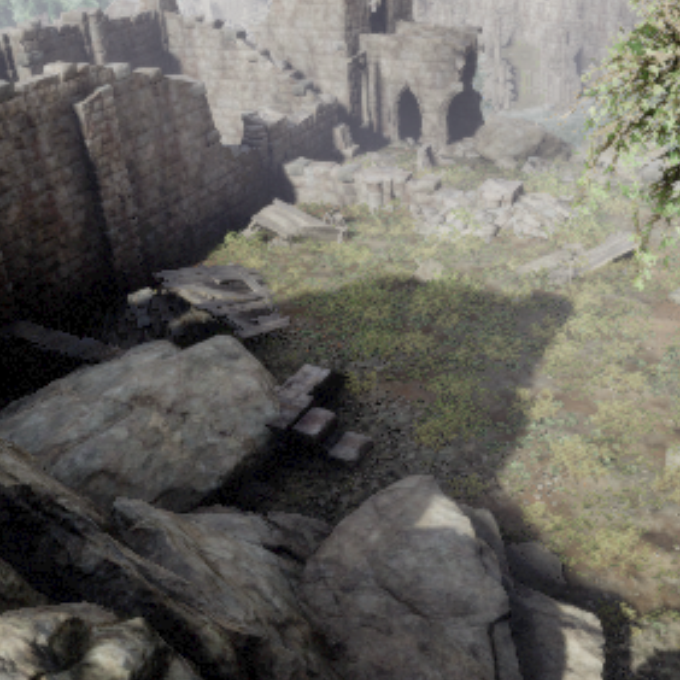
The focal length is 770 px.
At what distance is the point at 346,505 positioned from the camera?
1537 centimetres

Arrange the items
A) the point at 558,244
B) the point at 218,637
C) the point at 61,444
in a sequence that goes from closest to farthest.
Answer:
the point at 218,637 < the point at 61,444 < the point at 558,244

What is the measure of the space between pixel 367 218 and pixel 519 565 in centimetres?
1809

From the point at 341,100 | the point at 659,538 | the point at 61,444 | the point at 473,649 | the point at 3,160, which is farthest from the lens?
the point at 341,100

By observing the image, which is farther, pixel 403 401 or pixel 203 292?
pixel 203 292

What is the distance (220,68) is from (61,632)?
34.4 meters

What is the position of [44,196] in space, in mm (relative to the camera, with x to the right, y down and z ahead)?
(-8631, -4257, 21791)

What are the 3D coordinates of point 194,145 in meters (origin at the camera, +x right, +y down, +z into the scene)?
(-5.30, -7.09, 27.01)

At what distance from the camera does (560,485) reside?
15039 millimetres

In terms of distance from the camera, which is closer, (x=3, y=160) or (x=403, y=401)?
(x=403, y=401)

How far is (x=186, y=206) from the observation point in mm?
27414

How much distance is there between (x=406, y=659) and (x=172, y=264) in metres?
19.6

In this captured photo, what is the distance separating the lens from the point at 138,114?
2427 cm

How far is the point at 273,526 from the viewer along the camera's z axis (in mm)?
13691

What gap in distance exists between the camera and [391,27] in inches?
1564

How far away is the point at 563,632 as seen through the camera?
35.9 feet

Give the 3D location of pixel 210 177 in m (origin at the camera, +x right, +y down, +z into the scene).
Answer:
(-4.88, -6.21, 28.25)

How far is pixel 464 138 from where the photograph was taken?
1489 inches

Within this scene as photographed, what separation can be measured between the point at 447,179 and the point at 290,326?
1274cm

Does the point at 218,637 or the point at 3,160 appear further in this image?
the point at 3,160

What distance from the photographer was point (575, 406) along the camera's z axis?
17.3 meters

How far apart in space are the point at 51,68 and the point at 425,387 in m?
13.9

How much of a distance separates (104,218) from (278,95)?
1478cm
